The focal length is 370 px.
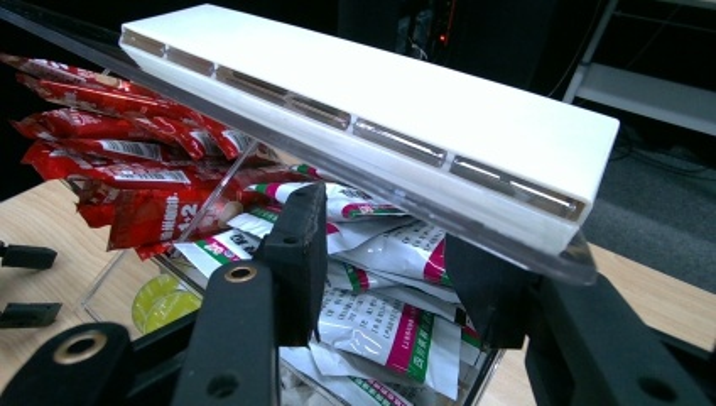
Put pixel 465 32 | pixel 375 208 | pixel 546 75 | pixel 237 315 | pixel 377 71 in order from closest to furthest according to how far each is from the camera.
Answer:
1. pixel 237 315
2. pixel 375 208
3. pixel 377 71
4. pixel 546 75
5. pixel 465 32

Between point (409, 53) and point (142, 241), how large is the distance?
1.82m

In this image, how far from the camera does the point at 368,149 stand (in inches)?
5.90

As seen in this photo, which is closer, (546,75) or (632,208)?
(632,208)

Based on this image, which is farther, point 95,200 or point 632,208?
point 632,208

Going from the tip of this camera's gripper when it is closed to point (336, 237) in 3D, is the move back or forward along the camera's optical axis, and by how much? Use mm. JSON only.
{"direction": "forward", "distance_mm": 30}

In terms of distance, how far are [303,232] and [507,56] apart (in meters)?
1.71

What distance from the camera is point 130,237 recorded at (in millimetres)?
150

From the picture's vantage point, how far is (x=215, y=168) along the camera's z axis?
0.638 ft

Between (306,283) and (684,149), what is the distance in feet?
7.31

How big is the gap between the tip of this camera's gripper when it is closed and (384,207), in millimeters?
38

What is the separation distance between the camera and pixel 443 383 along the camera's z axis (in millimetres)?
123

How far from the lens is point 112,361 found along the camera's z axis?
2.14 inches

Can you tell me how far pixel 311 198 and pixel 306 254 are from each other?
2.2 cm

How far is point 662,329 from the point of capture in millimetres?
355

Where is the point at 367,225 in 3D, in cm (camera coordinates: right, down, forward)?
(0.4, 0.9, 14.6)

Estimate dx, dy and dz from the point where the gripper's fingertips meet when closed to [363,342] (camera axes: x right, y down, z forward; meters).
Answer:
(-0.007, 0.042, 0.016)

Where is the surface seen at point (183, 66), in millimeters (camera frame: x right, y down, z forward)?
(-97, -76, 204)

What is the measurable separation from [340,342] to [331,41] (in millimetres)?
161

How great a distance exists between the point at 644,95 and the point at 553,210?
1780mm

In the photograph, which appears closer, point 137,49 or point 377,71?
point 377,71

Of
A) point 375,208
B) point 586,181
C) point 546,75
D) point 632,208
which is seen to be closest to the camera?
point 586,181

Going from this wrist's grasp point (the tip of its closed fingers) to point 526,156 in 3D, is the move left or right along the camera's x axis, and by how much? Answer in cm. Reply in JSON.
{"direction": "right", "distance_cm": 4.7}

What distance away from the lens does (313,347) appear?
0.13 meters

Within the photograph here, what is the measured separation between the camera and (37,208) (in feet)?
1.51

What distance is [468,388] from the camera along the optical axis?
14.5 centimetres

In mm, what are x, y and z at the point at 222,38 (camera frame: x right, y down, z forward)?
(-76, -93, 206)
